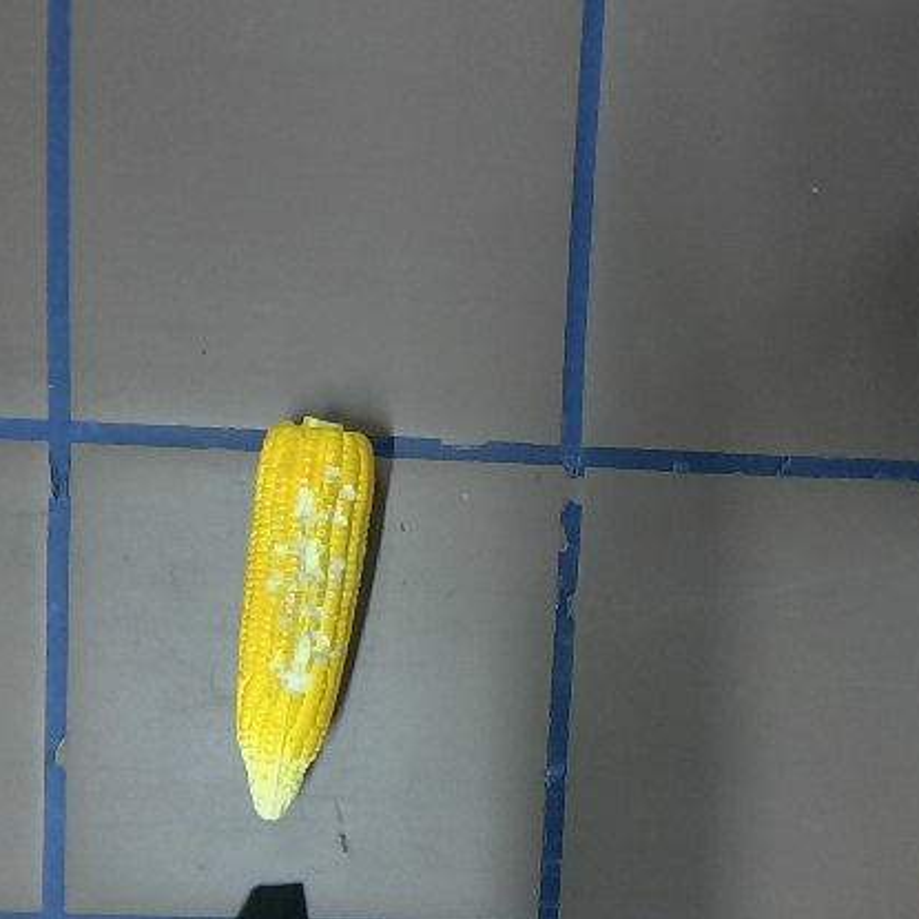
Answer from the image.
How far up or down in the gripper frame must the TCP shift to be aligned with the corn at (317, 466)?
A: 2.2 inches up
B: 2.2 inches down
A

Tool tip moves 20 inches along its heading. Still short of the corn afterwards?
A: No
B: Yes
A

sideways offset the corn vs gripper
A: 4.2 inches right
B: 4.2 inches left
B

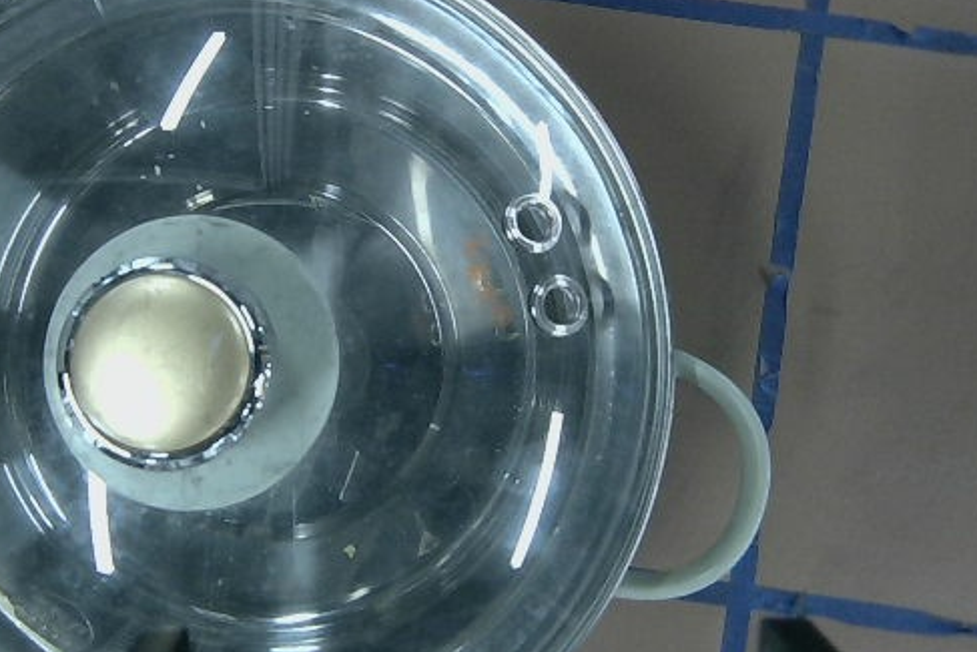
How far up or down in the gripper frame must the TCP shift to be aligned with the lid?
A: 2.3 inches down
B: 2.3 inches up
B

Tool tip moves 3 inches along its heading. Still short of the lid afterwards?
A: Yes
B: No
B

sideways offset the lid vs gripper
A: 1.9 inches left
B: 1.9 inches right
A

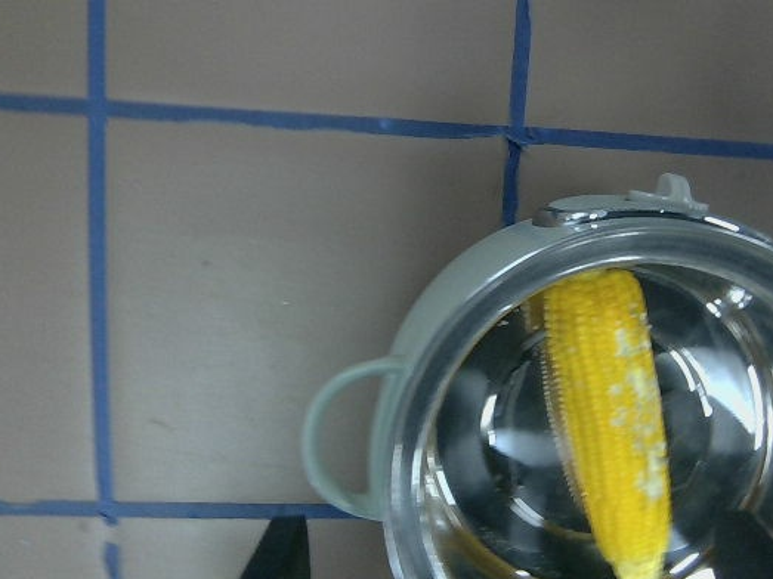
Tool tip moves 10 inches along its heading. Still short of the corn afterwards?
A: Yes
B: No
B

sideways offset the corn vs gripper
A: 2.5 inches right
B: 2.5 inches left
A

